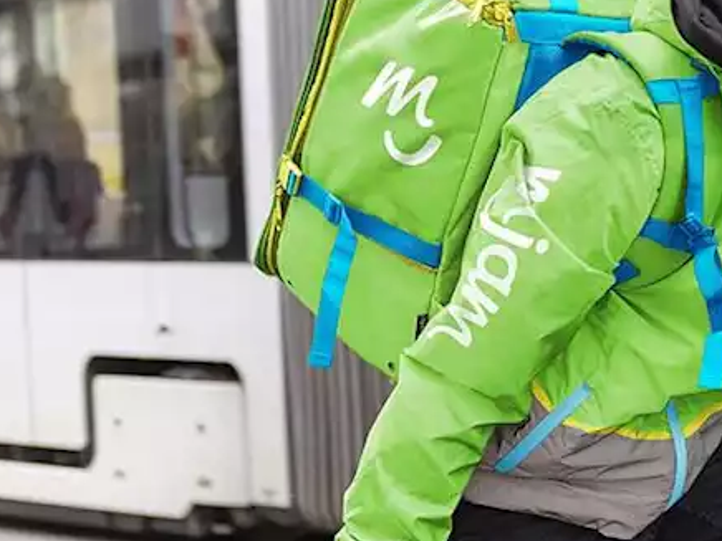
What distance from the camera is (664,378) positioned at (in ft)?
8.10

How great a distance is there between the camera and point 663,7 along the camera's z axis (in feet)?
8.07

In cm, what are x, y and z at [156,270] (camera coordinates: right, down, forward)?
(-77, 0, 792)

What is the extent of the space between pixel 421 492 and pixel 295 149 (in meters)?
0.61

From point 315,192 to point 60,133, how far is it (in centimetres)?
583

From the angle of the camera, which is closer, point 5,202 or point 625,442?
point 625,442

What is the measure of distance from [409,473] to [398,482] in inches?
0.7

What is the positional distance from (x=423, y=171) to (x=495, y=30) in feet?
0.65

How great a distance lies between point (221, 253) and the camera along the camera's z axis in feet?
25.2

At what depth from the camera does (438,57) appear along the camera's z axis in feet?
8.55

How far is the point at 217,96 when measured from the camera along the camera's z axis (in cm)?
769

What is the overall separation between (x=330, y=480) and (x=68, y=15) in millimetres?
2291

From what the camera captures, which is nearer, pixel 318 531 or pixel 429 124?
pixel 429 124

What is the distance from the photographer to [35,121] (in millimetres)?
8561

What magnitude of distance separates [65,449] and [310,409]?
1.48m

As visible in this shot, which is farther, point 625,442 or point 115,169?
point 115,169

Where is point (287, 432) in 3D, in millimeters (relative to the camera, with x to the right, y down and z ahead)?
(-264, 587, 7462)

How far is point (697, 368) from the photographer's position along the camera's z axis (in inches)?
96.9

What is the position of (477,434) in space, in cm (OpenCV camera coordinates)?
(14, 19, 239)

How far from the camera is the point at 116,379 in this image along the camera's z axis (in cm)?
808

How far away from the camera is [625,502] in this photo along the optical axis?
2530mm
